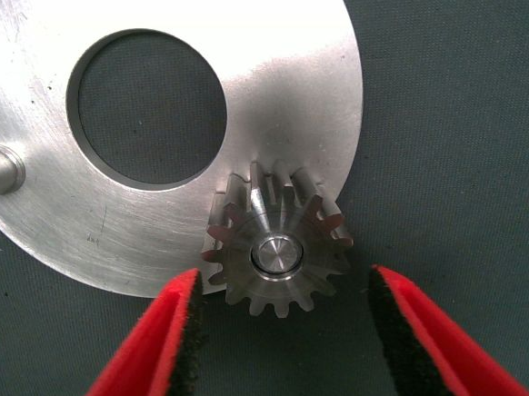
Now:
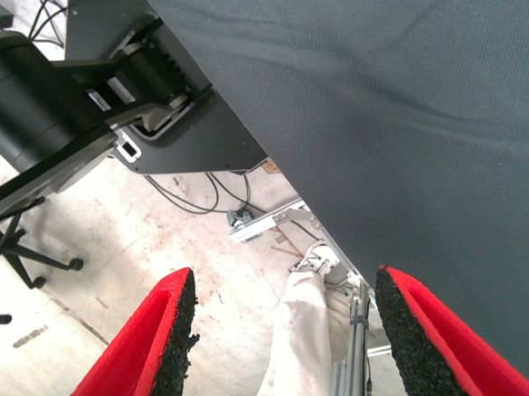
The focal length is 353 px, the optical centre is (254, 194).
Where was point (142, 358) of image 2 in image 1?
on the gripper
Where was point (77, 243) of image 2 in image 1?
out of view
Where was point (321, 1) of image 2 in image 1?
out of view
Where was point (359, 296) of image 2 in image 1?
out of view
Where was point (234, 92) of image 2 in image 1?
out of view
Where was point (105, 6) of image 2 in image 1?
out of view
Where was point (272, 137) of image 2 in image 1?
out of view
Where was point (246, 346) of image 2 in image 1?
out of view
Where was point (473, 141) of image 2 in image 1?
out of view
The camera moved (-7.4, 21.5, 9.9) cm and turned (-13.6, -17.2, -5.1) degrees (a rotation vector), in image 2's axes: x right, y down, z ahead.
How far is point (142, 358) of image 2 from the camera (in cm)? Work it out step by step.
In image 1: it moves with the camera, so can't triangulate
Depth by eye ≈ 6.6 cm
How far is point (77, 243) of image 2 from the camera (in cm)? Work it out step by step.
In image 1: out of view, so can't triangulate
Depth by eye ≈ 194.2 cm
